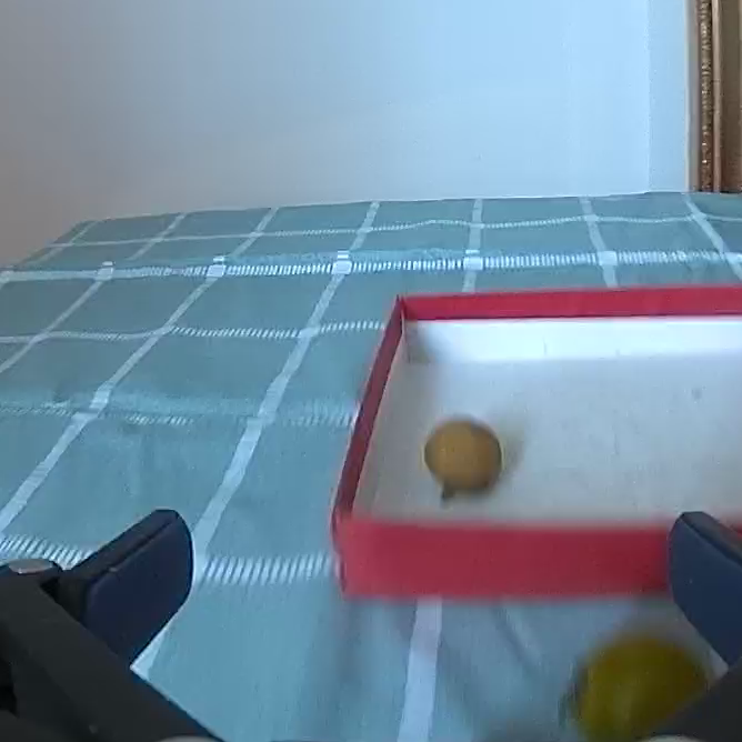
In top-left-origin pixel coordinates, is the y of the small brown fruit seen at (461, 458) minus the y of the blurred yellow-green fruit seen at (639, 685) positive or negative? negative
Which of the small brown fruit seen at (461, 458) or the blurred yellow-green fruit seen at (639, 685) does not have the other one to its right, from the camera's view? the blurred yellow-green fruit
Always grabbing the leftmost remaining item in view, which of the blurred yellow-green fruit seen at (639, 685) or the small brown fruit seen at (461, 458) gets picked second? the blurred yellow-green fruit
